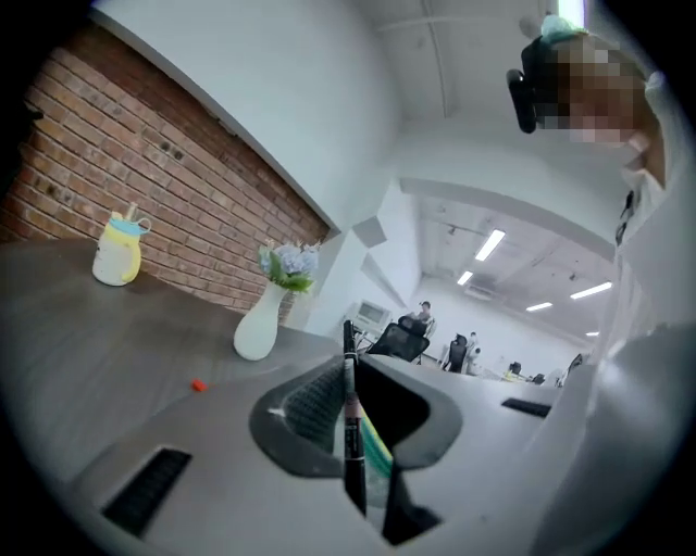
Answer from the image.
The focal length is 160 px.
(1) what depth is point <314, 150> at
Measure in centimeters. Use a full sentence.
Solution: The depth of point <314, 150> is 81.8 centimeters.
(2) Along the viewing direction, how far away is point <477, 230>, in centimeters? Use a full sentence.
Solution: The estimated depth of point <477, 230> from the camera is 278.6 centimeters.
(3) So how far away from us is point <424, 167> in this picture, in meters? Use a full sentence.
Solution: From the lens, point <424, 167> is about 1.285 meters away.
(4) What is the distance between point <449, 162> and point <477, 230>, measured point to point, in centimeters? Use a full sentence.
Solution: A string stretched from point <449, 162> to point <477, 230> would measure 231.8 centimeters.
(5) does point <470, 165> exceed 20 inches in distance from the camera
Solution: yes
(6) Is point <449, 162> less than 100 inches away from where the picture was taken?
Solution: yes
